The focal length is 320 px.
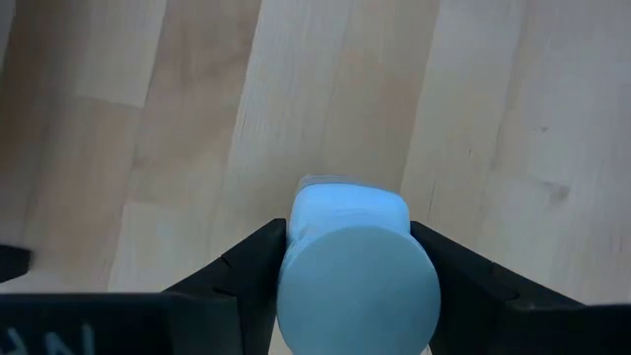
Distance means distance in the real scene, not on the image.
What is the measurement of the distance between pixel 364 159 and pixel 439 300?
0.335ft

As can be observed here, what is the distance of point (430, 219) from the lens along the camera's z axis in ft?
0.563

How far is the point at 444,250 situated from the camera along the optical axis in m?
0.079

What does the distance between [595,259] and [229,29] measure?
236 mm

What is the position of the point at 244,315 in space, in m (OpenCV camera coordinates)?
(-0.014, 0.026, 0.061)

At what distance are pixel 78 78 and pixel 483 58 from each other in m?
0.213

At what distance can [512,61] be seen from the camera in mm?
172

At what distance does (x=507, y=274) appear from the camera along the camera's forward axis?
0.221 feet

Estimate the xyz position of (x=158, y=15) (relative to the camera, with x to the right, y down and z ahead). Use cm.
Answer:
(-8.3, -8.6, 16.3)

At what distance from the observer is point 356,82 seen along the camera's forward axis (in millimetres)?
169

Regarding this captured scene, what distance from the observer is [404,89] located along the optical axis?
0.170 meters

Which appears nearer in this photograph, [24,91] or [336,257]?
[336,257]

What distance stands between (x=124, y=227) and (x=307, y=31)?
0.140m

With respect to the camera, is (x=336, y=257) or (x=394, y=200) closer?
(x=336, y=257)

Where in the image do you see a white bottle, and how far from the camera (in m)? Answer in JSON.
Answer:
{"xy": [352, 271], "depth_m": 0.074}

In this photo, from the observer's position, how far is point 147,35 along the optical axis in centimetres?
16.3

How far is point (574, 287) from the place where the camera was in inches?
6.92

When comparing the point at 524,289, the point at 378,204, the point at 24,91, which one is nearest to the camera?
the point at 524,289
